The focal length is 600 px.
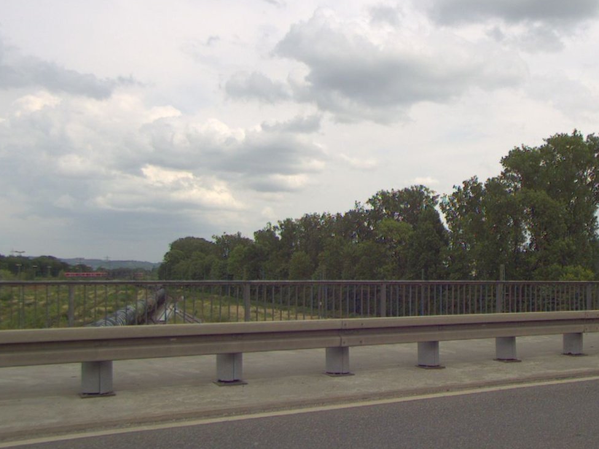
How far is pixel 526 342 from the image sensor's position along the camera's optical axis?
915 centimetres

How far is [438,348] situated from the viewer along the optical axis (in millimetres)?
8352

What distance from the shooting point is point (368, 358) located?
7.49m

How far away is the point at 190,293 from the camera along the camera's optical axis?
9282 mm

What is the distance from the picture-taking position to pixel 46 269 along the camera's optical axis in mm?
8432

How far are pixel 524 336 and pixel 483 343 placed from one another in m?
1.10

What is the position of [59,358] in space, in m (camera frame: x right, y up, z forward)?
(-2.79, -1.52, 7.33)

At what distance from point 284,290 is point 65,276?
3.24 meters

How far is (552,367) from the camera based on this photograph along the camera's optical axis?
7396mm

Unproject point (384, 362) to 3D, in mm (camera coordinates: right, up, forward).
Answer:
(1031, -1612, 7183)

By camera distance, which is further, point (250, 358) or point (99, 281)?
point (99, 281)

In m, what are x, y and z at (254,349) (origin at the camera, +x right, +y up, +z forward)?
(-0.59, -1.61, 8.10)

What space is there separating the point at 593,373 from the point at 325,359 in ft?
11.0

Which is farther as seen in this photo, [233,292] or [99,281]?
[233,292]

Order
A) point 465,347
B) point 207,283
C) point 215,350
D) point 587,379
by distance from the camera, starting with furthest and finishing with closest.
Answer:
point 207,283
point 465,347
point 215,350
point 587,379

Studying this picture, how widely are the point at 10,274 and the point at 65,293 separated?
70 centimetres

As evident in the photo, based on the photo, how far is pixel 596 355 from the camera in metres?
8.11

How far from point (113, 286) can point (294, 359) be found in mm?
3035

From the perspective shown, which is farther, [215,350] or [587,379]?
[215,350]

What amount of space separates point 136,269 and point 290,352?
8.40ft

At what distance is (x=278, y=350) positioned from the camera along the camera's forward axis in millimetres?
8149

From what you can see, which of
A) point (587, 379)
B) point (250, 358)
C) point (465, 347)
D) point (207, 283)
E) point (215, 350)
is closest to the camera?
point (587, 379)

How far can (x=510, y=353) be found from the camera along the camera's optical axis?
26.2 feet
